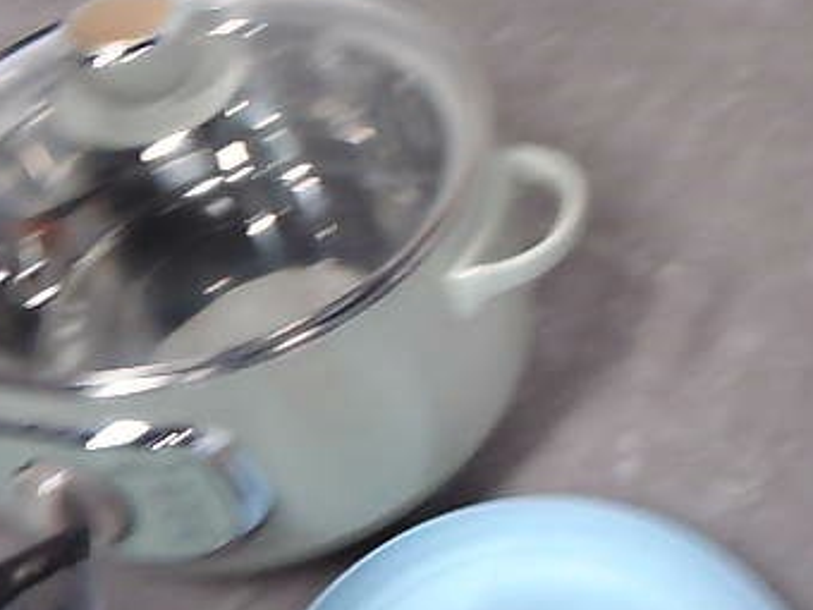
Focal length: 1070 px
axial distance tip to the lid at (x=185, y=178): 380 millimeters
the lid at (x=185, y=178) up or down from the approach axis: Down
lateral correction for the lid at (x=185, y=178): Left
